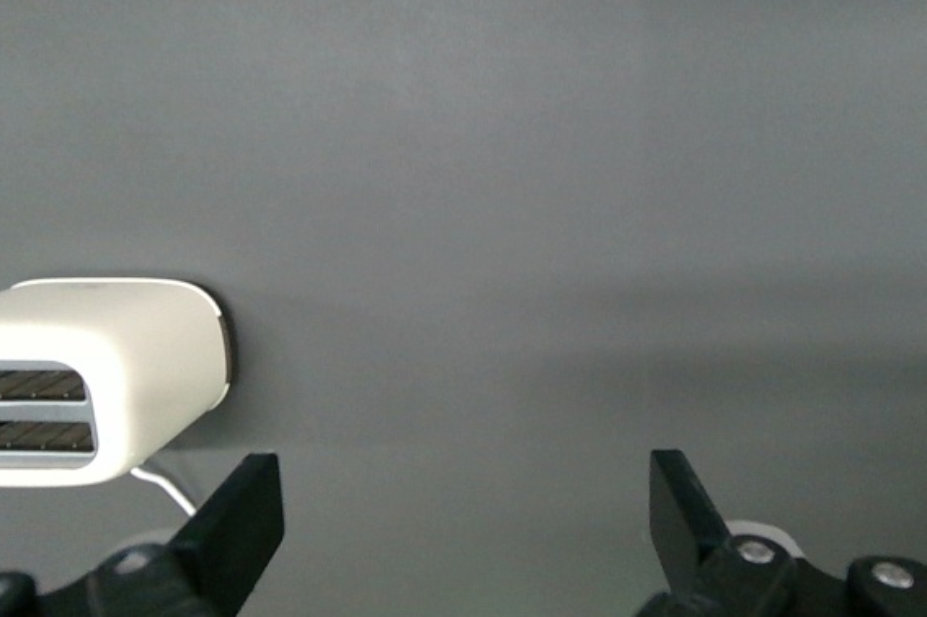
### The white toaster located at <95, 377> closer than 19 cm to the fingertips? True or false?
False.

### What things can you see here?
A toaster, its cord, and two black gripper fingers.

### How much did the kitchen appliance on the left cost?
I can't tell its price from a photo.

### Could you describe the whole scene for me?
A cream-white toaster with two slots sits at the left, partly cut off by the edge of the photo, with a white cord beside it. The background is a plain grey surface with soft shadows. Two black gripper fingers reach in from the bottom corners.

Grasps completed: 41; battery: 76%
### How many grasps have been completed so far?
41 grasps.

